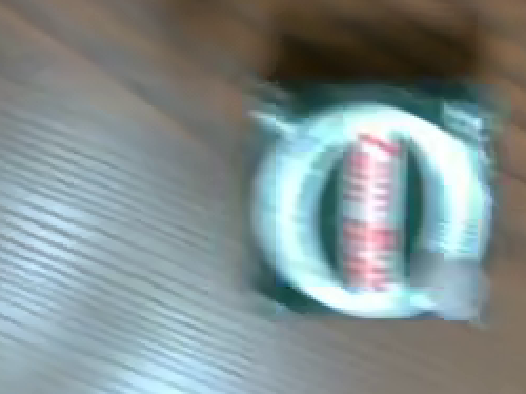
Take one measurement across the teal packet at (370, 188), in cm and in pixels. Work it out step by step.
Physical size: about 6.3 cm
Edge pixels: (366, 317), (375, 83)
Size in pixels = sqrt((375 - 366)^2 + (317 - 83)^2) = 234 px
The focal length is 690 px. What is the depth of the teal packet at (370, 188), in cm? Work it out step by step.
Depth = focal length * physical size / size in pixels = 690 * 6.3 / 234 = 18.6 cm
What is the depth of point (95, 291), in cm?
21.3
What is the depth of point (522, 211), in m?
0.20
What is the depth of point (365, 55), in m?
0.20
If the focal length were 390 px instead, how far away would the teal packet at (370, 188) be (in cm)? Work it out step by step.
Depth = focal length * physical size / size in pixels = 390 * 6.3 / 234 = 10.5 cm
